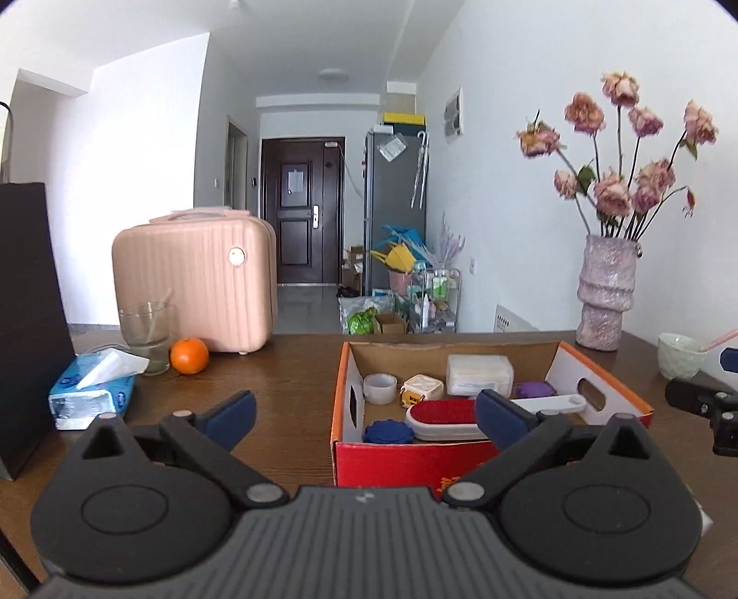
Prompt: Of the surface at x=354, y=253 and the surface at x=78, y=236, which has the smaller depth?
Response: The surface at x=78, y=236.

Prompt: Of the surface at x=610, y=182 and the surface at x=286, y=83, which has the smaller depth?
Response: The surface at x=610, y=182.

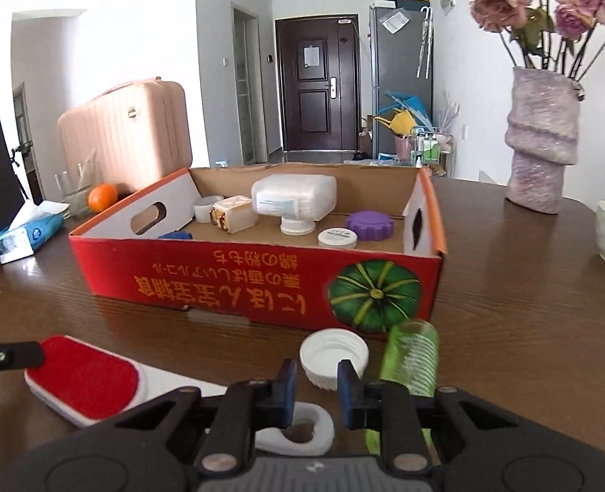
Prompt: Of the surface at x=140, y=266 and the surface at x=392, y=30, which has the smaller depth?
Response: The surface at x=140, y=266.

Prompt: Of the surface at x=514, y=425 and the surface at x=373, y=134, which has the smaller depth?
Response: The surface at x=514, y=425.

